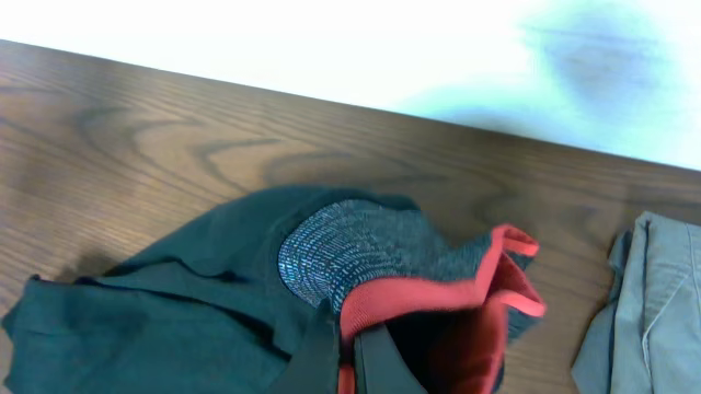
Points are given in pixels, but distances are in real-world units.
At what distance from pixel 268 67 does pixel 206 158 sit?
0.444ft

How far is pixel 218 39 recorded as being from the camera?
0.39m

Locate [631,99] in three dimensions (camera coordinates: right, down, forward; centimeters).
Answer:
(23.7, -8.0, 29.3)

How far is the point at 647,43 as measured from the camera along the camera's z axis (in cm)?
24.2

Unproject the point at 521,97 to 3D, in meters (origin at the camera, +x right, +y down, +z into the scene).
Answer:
(0.165, -0.092, 0.333)

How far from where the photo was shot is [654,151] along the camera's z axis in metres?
0.35

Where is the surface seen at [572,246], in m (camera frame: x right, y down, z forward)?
(0.226, 0.052, 0.354)

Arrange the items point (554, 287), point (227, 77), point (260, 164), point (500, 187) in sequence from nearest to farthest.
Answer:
1. point (554, 287)
2. point (500, 187)
3. point (260, 164)
4. point (227, 77)

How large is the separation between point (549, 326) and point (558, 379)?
4.5 cm

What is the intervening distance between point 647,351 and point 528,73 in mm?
249

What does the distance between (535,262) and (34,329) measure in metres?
0.51

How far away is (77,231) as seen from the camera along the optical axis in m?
0.43

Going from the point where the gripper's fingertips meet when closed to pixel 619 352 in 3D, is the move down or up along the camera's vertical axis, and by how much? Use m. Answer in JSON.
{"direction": "down", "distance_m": 0.099}

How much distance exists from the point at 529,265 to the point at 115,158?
50.9cm

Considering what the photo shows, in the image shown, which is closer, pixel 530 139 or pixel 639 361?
pixel 639 361

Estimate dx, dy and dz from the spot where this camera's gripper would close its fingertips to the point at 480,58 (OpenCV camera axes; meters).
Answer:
(0.113, -0.151, 0.206)

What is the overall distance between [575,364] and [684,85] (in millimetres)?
248

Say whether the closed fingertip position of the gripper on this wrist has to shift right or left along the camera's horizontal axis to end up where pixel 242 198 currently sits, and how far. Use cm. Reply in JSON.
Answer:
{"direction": "left", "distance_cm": 12.1}

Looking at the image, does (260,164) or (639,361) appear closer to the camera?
(639,361)

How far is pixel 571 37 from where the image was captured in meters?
0.26

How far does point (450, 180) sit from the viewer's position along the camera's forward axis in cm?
39.0

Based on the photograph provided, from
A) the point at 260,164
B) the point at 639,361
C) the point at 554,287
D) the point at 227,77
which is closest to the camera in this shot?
the point at 639,361

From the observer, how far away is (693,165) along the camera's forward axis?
352 mm

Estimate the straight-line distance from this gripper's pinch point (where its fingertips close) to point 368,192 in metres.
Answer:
0.30

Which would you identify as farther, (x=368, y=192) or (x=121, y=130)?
(x=121, y=130)

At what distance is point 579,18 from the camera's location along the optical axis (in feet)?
0.79

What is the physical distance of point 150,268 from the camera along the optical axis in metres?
0.39
